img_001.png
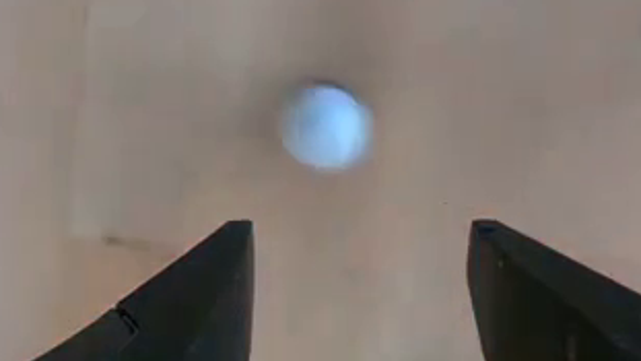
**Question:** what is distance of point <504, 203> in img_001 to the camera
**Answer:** 7.1 inches

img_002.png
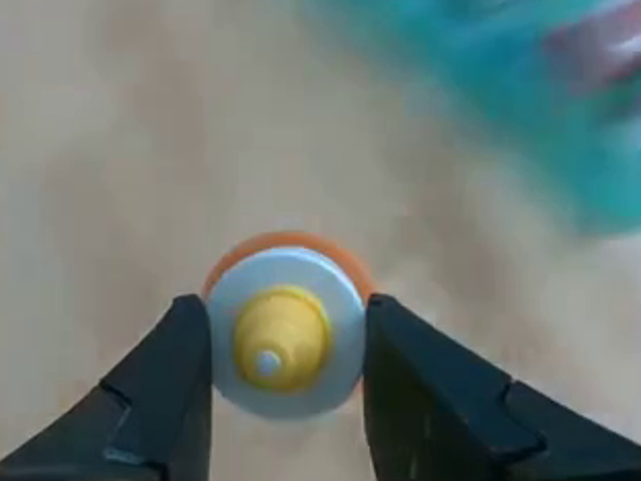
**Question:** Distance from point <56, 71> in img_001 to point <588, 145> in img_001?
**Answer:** 5.6 inches

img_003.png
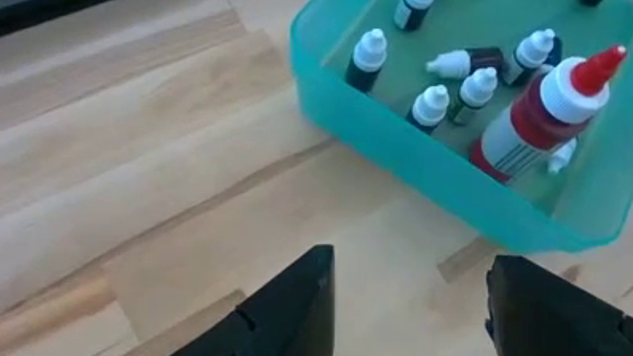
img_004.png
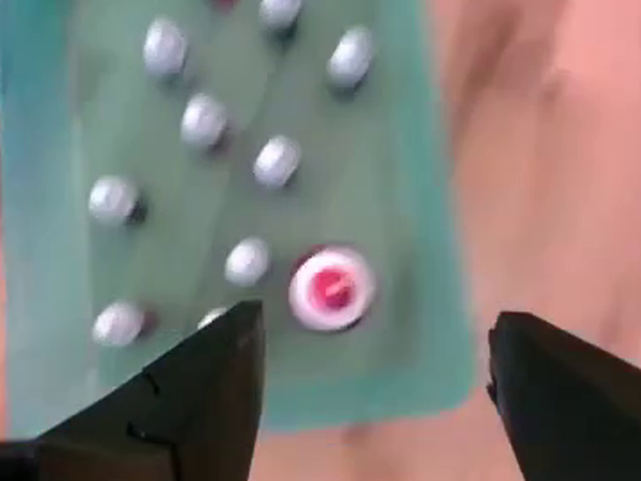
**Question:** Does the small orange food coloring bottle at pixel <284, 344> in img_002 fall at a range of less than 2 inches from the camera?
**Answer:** nope

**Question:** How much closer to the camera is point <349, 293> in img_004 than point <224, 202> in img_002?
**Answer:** 3.4 inches

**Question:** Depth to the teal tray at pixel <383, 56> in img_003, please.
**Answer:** 11.2 inches

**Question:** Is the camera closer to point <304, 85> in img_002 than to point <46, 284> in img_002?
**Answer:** nope

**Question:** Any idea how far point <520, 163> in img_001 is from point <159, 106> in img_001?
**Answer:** 3.8 inches

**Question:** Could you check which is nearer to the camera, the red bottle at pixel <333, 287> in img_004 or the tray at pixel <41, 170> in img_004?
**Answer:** the red bottle

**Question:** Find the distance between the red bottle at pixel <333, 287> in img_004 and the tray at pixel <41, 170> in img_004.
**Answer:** 6.1 inches

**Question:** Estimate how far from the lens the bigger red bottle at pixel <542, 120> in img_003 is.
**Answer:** 9.2 inches

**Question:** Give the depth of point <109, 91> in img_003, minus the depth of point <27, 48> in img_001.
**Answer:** 4.9 inches

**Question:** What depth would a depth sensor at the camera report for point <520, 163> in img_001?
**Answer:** 7.0 inches

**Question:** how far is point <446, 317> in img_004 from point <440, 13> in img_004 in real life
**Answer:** 6.6 inches

